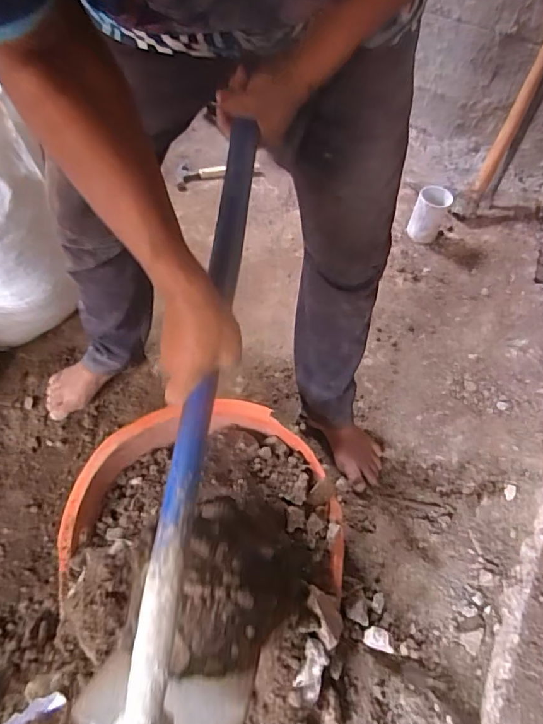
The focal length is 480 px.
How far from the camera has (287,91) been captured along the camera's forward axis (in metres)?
0.500

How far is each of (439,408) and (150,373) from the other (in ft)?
2.027

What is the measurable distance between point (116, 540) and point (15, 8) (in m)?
0.687

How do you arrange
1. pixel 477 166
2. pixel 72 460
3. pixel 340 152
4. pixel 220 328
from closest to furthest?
pixel 220 328, pixel 340 152, pixel 72 460, pixel 477 166

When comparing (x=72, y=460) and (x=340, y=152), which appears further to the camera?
(x=72, y=460)

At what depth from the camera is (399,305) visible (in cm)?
121.3

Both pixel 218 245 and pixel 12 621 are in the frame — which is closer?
pixel 218 245

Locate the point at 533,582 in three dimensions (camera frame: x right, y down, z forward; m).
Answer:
(0.414, 0.346, 0.780)

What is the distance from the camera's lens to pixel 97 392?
3.352ft

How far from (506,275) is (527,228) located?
196mm

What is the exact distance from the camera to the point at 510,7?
1155 millimetres

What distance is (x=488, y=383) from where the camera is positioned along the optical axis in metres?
1.056

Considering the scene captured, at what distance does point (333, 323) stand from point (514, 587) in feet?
1.707

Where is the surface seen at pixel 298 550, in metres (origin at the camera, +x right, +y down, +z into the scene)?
(0.043, 0.288, 0.767)

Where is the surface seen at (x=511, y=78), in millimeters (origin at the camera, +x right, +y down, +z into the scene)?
(670, -792, 1292)

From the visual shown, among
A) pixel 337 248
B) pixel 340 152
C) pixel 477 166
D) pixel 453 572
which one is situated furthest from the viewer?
pixel 477 166

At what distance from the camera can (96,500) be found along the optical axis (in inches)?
32.80

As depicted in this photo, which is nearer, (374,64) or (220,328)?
(220,328)

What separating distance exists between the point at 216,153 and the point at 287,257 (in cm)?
39.6

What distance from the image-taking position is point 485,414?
1011 millimetres

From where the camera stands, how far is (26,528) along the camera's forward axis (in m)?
0.877

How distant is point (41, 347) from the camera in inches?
42.76

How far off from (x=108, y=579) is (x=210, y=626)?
170mm
